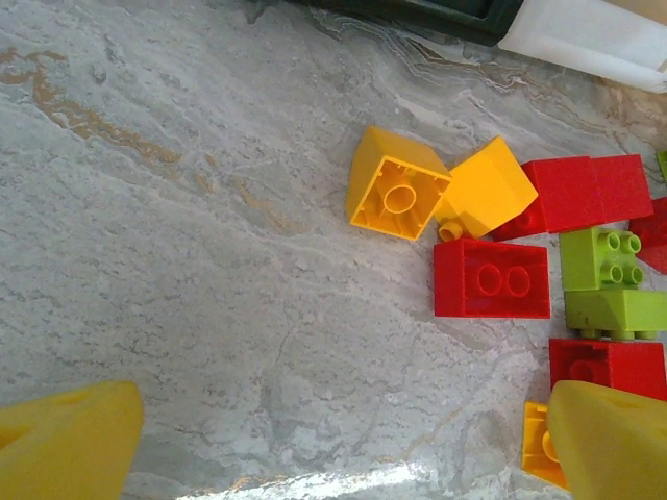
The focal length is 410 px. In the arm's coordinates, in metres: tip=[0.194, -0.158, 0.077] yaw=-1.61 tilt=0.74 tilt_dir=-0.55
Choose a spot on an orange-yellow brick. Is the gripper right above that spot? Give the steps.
Orange-yellow brick: at (534, 447)
Spot straight below the gripper: (273, 373)
Error right in the image ≈ 0.124 m
Error up in the image ≈ -0.038 m
Image right, in the arm's axes = (cos(yaw), sin(yaw)) = (cos(-1.61), sin(-1.61)) = (-0.039, -0.999)
Image up, in the arm's axes = (-sin(yaw), cos(yaw)) = (0.999, -0.039)
Move = error right × image right + error up × image up = 0.124 × (-0.039, -0.999) + (-0.038) × (0.999, -0.039) = (-0.043, -0.122) m
Goal = tip + move = (0.194, -0.158) + (-0.043, -0.122) = (0.151, -0.280) m
Distance to move = √((-0.043)² + (-0.122)²) = 0.129 m
Lined up (within 0.02 m)? 0.129 ≥ 0.02, so no
